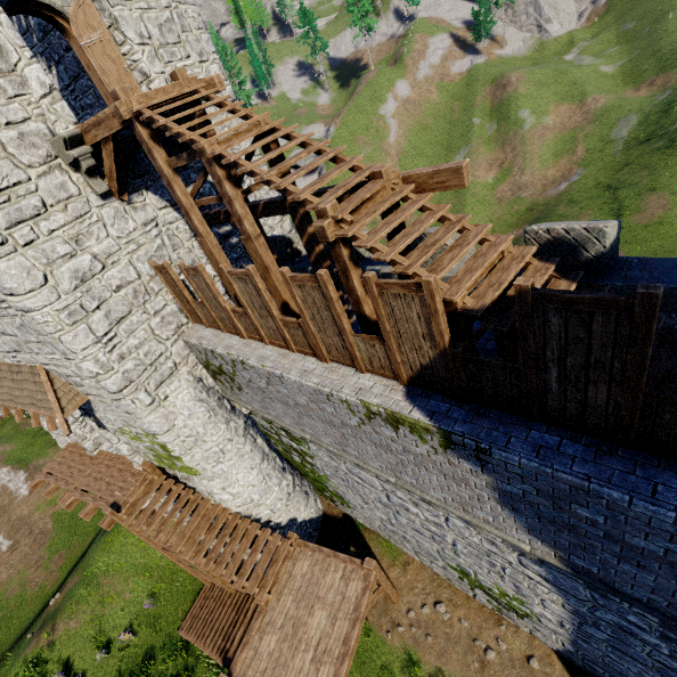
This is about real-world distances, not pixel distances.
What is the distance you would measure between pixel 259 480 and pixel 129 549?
32.3 feet

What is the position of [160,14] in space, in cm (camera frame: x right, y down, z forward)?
(-517, -939, 1071)

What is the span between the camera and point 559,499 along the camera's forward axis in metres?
4.63

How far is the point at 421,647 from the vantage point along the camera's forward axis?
11.4 meters

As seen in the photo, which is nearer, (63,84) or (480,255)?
(480,255)

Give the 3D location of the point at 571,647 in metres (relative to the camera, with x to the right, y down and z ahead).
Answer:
(5.99, 7.96, 9.24)

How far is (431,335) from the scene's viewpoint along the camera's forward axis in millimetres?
5078

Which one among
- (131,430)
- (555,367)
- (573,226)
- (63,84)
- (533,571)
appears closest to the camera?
(555,367)

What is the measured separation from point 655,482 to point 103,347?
10901 mm

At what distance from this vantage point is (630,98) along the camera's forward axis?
44.4 meters

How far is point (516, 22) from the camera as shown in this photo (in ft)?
202

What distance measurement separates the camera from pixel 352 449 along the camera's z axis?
8182 mm

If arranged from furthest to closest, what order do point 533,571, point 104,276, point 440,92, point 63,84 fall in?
point 440,92
point 63,84
point 104,276
point 533,571

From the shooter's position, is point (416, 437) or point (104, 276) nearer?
point (416, 437)

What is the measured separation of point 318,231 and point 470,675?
43.7 ft

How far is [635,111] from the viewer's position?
139 feet

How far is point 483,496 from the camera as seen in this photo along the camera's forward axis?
19.1 ft

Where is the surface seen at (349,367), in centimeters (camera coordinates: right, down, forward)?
(21, 58, 719)

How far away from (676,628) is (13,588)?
2754cm

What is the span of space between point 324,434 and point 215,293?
14.0 feet

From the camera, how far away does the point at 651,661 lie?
7.04 meters

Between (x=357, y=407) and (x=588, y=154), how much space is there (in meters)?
53.1

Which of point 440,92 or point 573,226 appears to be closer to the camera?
point 573,226
